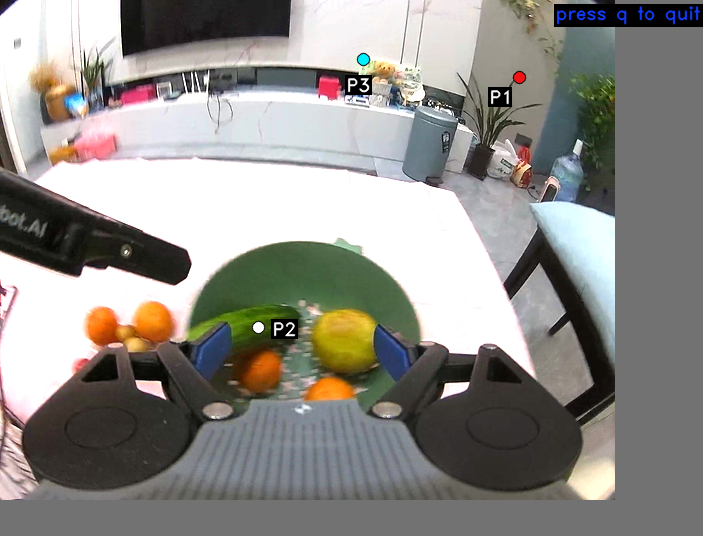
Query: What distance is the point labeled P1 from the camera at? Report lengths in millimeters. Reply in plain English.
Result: It's roughly 1216 mm from the lens.
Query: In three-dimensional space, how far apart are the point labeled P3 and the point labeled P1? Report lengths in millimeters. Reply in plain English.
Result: My estimate is 1103 mm.
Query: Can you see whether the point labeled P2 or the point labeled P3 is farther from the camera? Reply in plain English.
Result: Looks like the point labeled P3.
